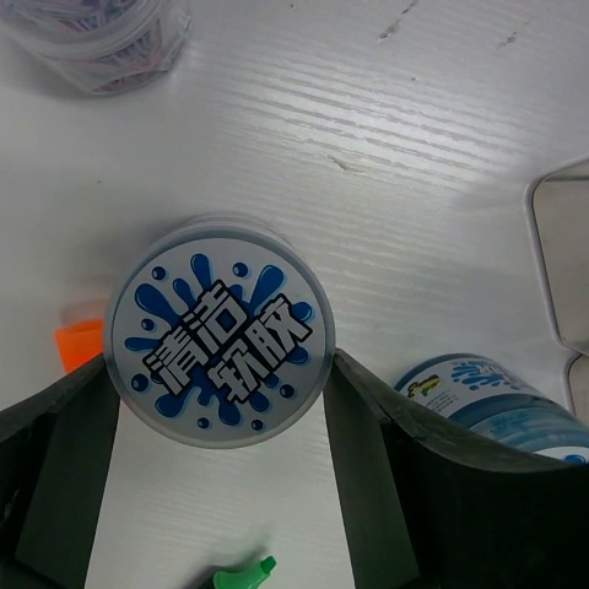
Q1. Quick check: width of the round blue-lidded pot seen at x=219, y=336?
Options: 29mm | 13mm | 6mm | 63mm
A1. 63mm

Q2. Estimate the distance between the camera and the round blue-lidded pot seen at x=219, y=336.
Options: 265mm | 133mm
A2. 133mm

